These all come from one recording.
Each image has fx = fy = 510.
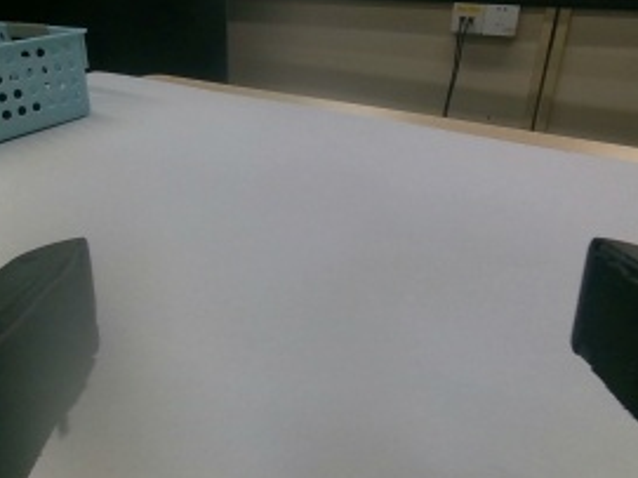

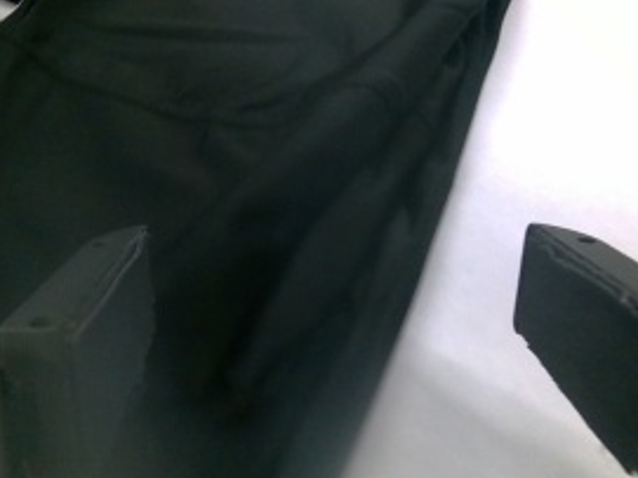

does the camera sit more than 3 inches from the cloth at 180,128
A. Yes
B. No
A
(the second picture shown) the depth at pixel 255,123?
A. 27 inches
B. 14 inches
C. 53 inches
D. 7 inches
D
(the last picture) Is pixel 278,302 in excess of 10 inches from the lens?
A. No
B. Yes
A
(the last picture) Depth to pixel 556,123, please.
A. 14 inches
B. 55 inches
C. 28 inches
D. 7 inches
D
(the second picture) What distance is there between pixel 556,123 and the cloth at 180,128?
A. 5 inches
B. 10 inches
A
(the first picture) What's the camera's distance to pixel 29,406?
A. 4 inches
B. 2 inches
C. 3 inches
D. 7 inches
C
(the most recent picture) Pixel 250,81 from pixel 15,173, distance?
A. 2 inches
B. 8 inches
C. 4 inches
C
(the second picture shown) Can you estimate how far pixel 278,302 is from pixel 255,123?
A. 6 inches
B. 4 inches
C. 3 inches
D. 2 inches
C
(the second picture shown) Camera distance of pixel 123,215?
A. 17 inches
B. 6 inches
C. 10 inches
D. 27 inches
B
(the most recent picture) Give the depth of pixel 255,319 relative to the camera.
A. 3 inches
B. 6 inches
B
